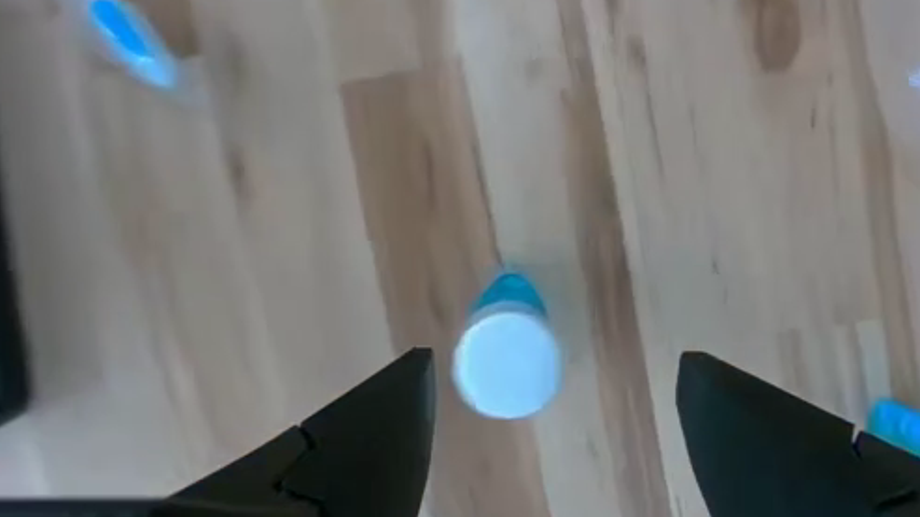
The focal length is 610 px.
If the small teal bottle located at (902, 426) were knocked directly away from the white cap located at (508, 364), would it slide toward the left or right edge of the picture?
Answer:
Right
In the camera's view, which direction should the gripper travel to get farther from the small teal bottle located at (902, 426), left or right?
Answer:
Left
